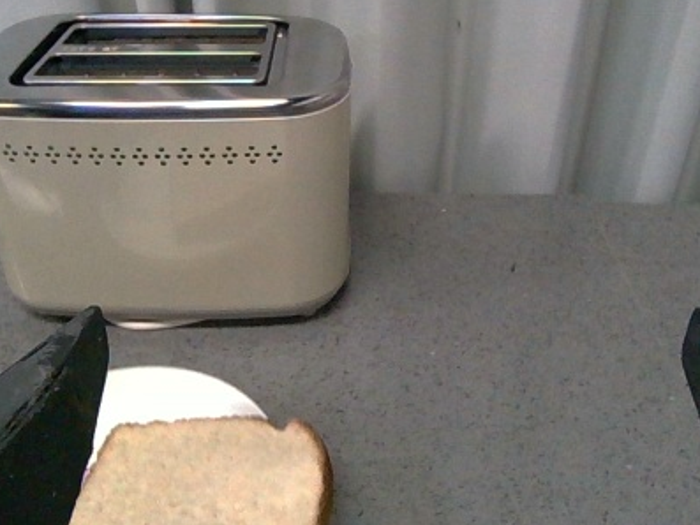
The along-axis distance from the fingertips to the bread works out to 14.9 cm.
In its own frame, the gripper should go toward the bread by 7.2 cm left and 25.7 cm down.
